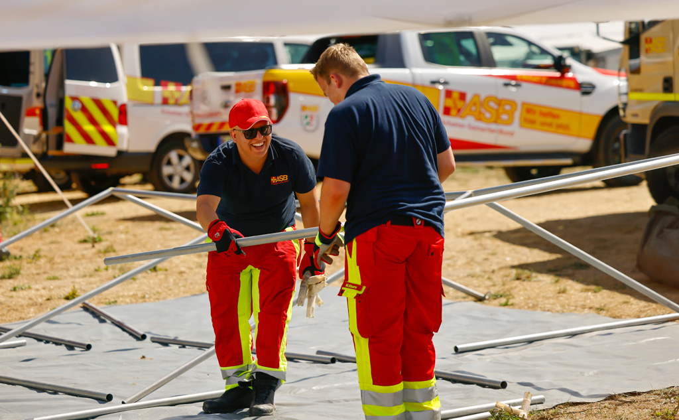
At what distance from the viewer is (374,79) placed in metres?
6.10

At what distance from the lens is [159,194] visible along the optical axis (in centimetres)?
1044

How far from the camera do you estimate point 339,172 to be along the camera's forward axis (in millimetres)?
5703

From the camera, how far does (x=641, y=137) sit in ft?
49.8

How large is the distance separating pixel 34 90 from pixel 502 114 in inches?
252

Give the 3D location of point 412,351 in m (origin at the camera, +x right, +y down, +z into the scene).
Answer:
(0.30, 0.57, 6.09)

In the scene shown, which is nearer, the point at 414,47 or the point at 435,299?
the point at 435,299

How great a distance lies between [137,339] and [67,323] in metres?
1.10

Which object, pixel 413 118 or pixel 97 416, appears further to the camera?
pixel 97 416

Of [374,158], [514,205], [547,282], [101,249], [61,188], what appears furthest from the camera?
[61,188]

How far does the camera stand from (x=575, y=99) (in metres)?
19.5

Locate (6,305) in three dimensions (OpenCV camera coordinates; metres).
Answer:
(-2.78, 0.80, 12.49)

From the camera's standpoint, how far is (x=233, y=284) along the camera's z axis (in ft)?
24.6

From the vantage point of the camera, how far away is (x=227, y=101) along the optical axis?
18062 mm

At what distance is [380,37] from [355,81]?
40.9 ft

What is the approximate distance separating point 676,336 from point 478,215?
1017cm

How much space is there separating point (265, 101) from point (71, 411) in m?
10.3

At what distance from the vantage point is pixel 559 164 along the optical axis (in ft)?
67.4

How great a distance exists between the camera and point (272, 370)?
7.30m

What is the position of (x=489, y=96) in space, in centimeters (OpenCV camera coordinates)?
(189, -142, 1880)

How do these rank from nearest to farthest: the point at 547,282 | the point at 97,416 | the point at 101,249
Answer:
the point at 97,416, the point at 547,282, the point at 101,249

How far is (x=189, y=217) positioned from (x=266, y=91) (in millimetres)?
2859
